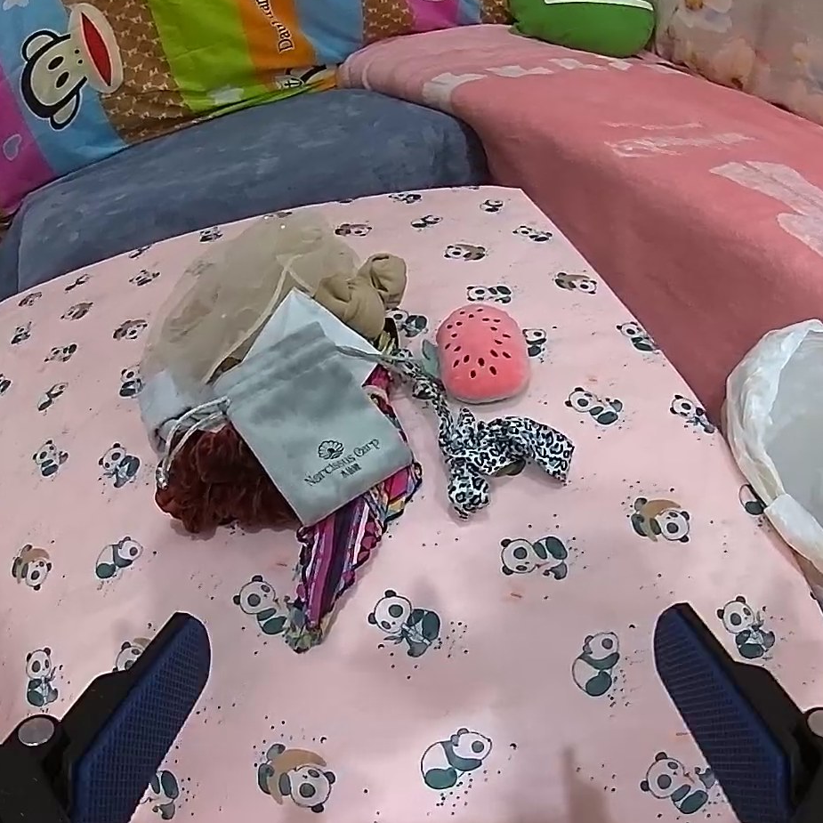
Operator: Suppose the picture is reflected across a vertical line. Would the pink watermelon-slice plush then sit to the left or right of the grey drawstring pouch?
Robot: left
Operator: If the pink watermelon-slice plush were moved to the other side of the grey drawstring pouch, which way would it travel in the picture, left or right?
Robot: left
